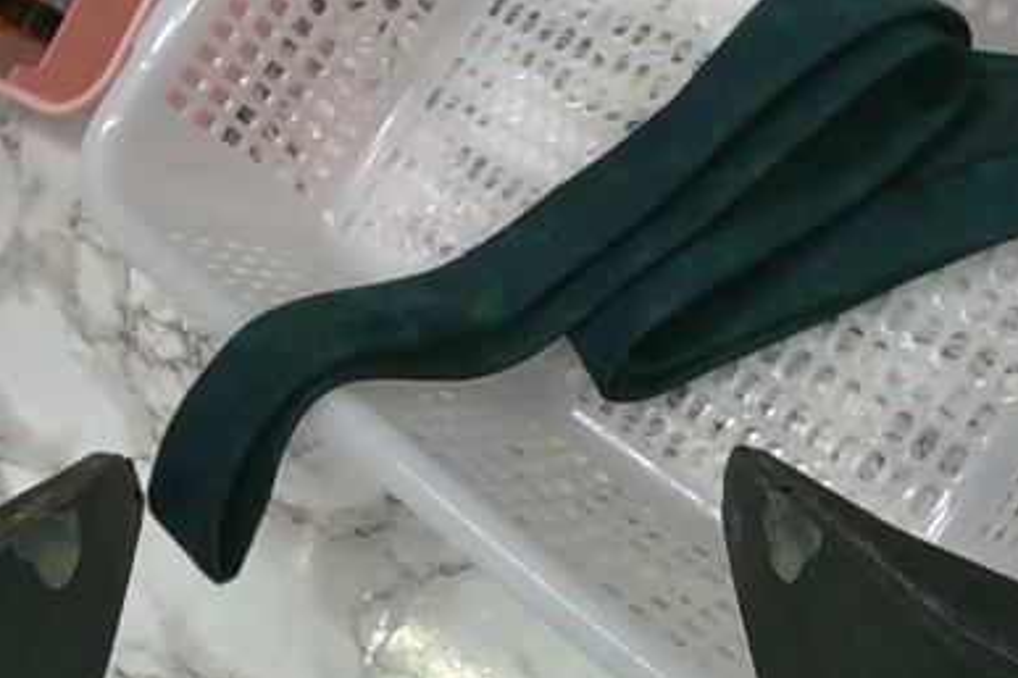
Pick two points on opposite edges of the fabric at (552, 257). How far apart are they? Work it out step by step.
Real size ≈ 29.7 cm
Edges: (174, 419), (1011, 62)
Size in pixels = √((1011 − 174)² + (419 − 62)²) = 910 px
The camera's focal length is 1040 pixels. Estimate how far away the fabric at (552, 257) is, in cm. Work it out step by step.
Distance = focal length × real size / size in pixels = 1040 × 29.7 / 910 = 33.9 cm
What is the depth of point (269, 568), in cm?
42.6
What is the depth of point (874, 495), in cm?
33.3
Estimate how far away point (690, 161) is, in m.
0.343
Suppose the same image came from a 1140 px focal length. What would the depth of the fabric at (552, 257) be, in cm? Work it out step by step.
Distance = focal length × real size / size in pixels = 1140 × 29.7 / 910 = 37.2 cm
